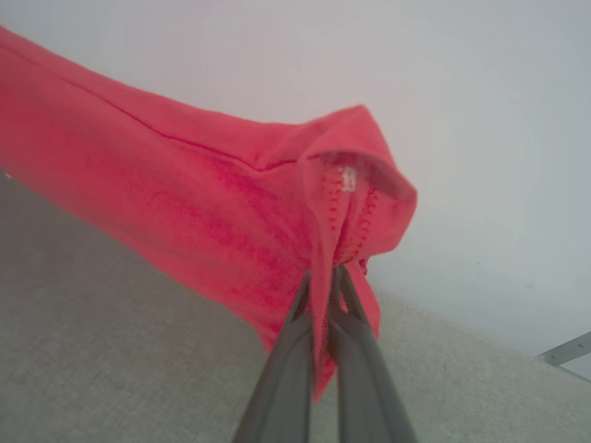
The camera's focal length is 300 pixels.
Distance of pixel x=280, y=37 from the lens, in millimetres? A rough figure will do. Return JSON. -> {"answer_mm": 273}
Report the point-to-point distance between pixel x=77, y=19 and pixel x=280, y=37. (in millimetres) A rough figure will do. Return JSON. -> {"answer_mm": 248}
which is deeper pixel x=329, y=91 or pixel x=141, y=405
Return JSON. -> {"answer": "pixel x=329, y=91"}
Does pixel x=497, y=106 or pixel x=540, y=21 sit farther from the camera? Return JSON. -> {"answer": "pixel x=497, y=106"}
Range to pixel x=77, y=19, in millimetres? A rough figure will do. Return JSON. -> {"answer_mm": 346}
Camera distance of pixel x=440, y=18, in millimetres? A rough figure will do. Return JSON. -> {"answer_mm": 213}
